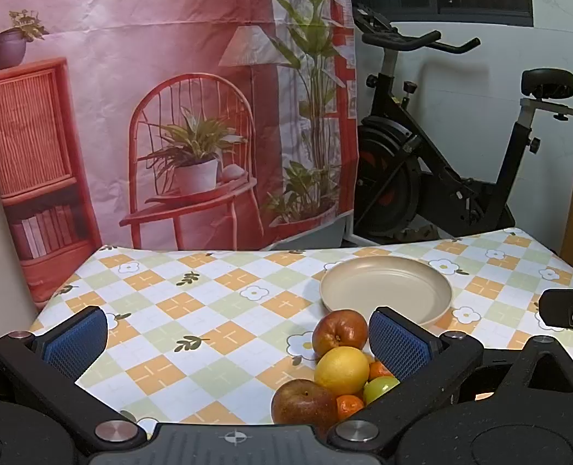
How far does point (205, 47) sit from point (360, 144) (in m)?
0.827

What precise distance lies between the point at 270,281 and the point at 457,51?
130.1cm

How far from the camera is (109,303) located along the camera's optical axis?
0.589 m

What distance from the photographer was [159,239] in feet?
3.566

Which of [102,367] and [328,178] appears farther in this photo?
[328,178]

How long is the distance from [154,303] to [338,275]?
286 millimetres

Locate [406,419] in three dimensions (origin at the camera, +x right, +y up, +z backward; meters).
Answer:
(0.022, -0.034, -0.067)

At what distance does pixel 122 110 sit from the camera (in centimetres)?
90.1

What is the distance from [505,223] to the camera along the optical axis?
1343 mm

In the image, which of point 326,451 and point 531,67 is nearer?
point 326,451

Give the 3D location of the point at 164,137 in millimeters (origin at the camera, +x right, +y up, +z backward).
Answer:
(-314, 245, -1005)

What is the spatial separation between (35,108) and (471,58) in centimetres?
155.1

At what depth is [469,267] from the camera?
25.90 inches

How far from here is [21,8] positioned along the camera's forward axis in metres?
0.646

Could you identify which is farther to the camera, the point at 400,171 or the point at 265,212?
the point at 400,171

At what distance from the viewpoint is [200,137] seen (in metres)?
1.082

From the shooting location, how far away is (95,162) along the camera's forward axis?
891 mm

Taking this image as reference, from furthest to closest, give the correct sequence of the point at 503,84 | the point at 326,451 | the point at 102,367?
the point at 503,84
the point at 102,367
the point at 326,451

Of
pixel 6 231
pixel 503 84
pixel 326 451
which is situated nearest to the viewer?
pixel 326 451

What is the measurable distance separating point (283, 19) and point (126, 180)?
699 mm

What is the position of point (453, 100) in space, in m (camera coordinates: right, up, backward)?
(0.721, 0.543, -1.569)

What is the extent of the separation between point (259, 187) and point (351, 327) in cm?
88.6

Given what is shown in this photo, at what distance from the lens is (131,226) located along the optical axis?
3.322 feet
